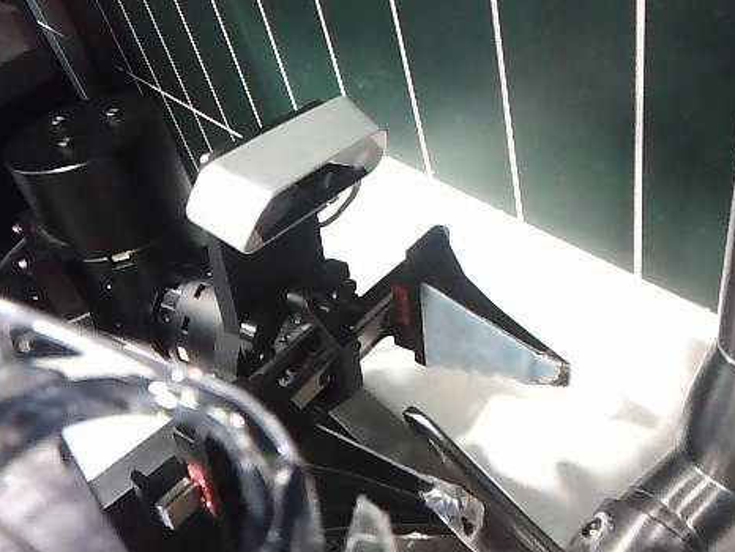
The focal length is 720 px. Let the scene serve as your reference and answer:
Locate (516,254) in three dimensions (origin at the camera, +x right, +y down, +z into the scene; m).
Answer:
(0.088, -0.013, 0.421)

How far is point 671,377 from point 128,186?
271 mm

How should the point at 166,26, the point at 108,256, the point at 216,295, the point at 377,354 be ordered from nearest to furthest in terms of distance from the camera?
the point at 216,295
the point at 108,256
the point at 377,354
the point at 166,26

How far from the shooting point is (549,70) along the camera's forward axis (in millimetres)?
324

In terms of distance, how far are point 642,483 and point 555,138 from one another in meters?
0.17

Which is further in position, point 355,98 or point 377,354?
point 355,98

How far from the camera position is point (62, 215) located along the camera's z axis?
272 millimetres

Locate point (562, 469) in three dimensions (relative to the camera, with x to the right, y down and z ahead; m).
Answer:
(0.097, 0.096, 0.357)

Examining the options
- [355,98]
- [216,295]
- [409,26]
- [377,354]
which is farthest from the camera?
[355,98]

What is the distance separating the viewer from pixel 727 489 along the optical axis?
0.24 m

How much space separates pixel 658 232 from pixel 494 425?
134 mm

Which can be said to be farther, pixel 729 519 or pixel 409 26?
pixel 409 26

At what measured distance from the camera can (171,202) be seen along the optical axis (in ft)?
0.95

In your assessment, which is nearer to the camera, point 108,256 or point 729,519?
point 729,519

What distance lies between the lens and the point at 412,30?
0.39 m

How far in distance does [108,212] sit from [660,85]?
0.722 ft

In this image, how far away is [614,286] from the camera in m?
0.37

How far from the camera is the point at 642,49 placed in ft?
0.91

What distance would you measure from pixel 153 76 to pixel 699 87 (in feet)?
2.26

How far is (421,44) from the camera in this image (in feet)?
1.29

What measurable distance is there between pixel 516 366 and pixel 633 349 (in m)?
0.13

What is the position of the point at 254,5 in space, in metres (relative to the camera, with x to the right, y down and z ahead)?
(-0.083, -0.200, 0.528)

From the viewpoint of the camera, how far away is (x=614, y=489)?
1.124 feet
